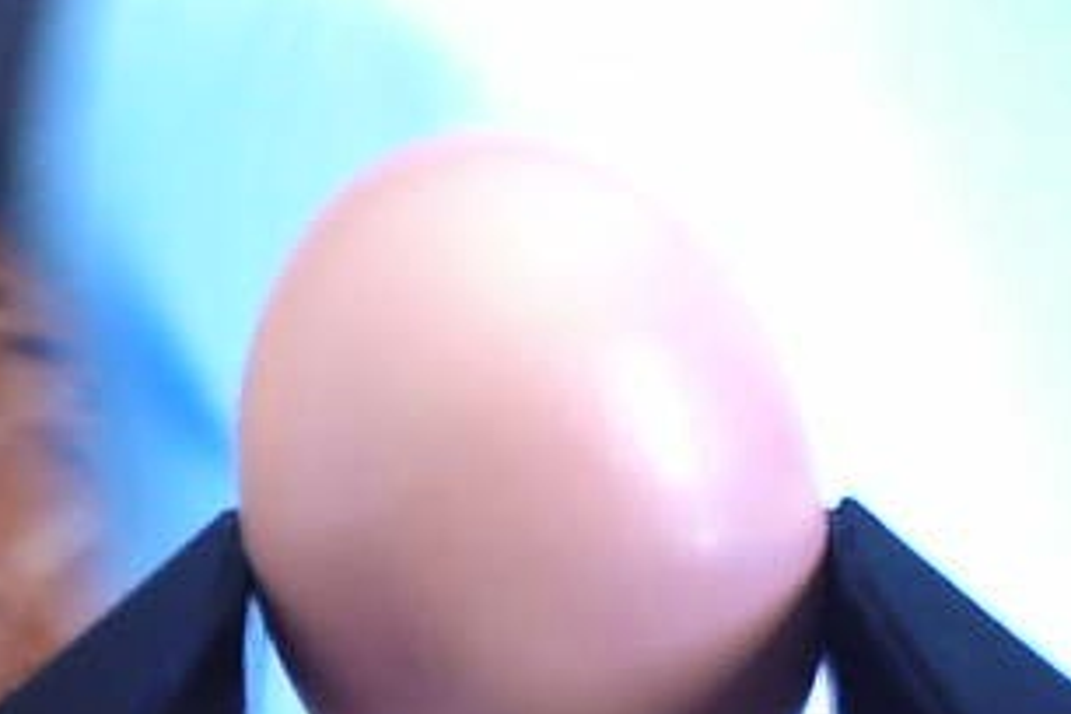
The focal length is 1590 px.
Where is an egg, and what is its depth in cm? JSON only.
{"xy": [533, 516], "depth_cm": 10.1}
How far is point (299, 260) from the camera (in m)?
0.114
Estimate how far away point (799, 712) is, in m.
0.112
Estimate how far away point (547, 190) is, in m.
0.112
